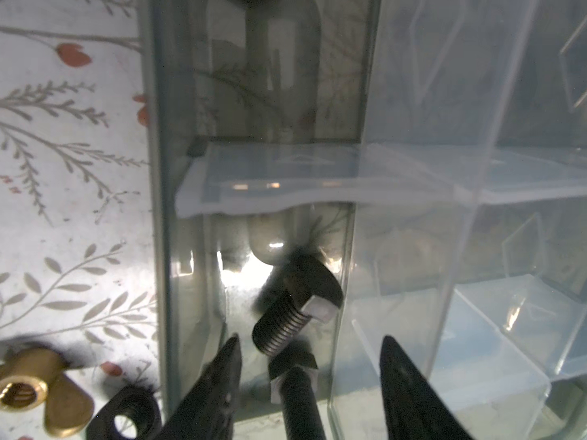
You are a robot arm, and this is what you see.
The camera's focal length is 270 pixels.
**In the camera view, does sliding the black screw located at (x=310, y=299) toward the brass wing nut located at (x=22, y=383) mean moving it left or right?**
Left

**Scanning the photo from the right edge inward, does the brass wing nut located at (x=22, y=383) show up earlier than the black screw located at (x=310, y=299)?**
No

